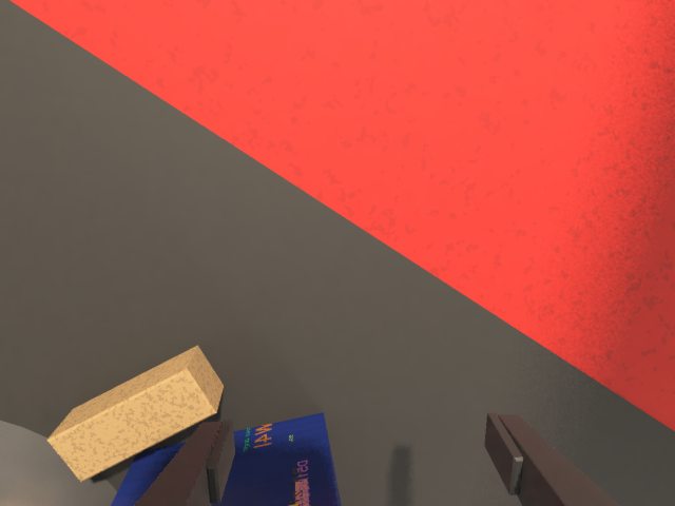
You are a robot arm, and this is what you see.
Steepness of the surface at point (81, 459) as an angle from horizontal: 0 degrees
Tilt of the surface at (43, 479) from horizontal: 86 degrees
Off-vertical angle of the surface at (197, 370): 0 degrees
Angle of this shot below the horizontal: 76 degrees
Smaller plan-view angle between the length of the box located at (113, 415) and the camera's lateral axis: 26 degrees
